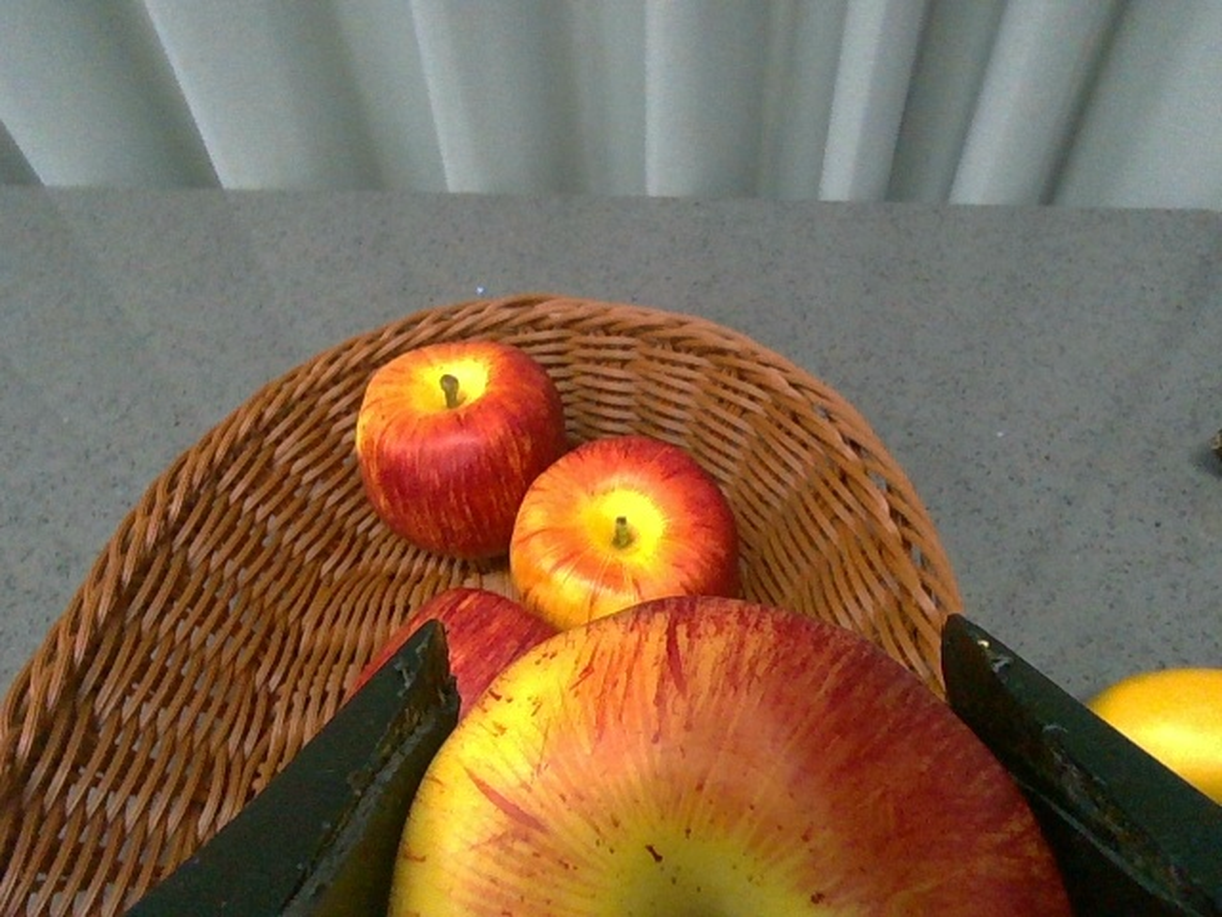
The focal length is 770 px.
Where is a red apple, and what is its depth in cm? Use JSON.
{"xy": [625, 524], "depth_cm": 20.8}
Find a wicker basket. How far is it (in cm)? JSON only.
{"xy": [235, 602], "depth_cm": 24.6}
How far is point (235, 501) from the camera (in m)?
0.253
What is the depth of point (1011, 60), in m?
0.413
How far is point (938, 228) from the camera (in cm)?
45.2
